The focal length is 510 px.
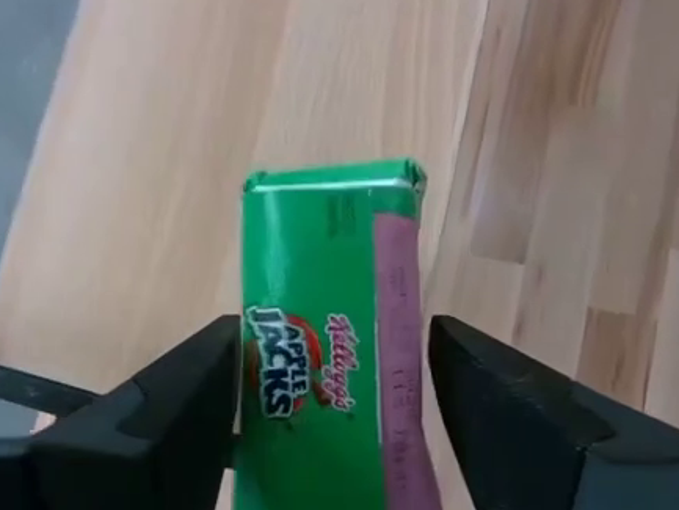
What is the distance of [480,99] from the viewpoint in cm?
37.7

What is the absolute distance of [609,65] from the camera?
376 mm

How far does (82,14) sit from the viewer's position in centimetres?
24.0

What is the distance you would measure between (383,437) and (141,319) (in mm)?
159

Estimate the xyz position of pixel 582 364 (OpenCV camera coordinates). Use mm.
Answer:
(160, 73, 349)

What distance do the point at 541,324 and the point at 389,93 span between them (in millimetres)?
208

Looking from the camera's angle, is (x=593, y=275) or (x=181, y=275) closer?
(x=181, y=275)

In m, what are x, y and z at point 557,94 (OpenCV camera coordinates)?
(0.155, -0.114, 0.375)

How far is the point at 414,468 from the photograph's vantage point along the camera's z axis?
0.091 m

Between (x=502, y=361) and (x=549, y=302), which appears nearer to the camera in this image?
(x=502, y=361)

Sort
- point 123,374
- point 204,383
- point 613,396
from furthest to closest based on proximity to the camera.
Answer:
point 613,396 > point 123,374 > point 204,383

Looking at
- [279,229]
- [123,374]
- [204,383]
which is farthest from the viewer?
[123,374]

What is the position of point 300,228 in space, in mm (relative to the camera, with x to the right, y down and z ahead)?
(-7, -5, 94)

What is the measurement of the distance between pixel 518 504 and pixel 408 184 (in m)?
0.054

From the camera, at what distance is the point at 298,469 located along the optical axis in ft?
0.297

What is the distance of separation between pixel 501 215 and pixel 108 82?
265mm

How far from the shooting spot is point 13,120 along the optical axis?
1250mm

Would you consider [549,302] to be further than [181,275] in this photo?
Yes

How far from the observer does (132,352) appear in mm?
216

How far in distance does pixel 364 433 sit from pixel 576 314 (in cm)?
30.6

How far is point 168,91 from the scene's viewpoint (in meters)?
0.232

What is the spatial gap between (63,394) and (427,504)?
6.05 inches

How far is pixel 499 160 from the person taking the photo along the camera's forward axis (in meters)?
0.371
